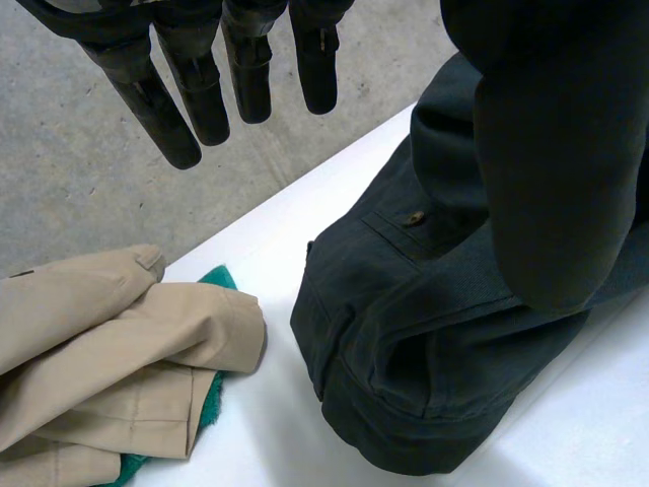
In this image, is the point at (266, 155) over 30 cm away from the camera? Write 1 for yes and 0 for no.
1
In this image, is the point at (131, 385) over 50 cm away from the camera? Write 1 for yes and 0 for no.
0
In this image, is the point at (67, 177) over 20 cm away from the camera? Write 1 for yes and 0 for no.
1
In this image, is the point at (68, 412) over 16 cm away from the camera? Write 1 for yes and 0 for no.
1
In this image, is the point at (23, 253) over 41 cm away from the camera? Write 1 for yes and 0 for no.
1
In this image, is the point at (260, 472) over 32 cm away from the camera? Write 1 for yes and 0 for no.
0
